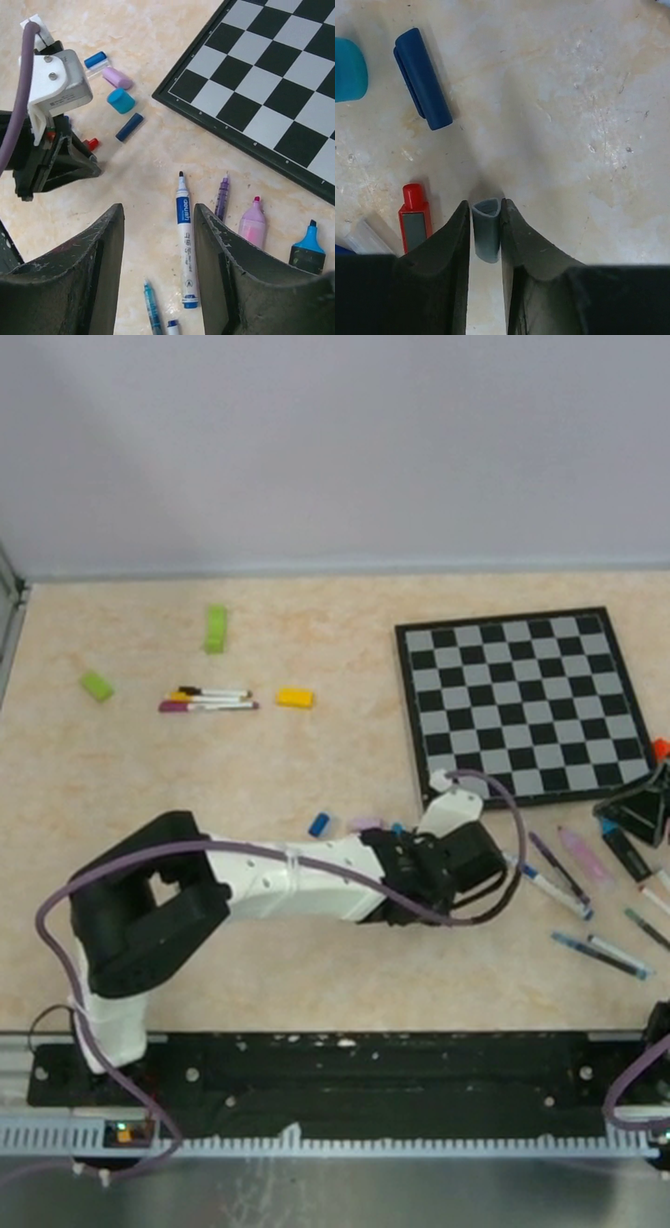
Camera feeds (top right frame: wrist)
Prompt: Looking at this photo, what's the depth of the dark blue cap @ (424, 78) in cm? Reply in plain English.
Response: Its depth is about 12.7 cm.

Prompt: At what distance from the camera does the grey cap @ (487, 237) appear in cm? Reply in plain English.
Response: Maybe 12.9 cm.

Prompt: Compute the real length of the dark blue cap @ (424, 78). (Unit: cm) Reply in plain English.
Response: Approximately 4.1 cm.

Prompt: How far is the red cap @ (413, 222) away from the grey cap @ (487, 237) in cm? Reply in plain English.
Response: They're about 3.9 cm apart.

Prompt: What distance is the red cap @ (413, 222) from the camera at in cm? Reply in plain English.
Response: It's about 14.5 cm away.

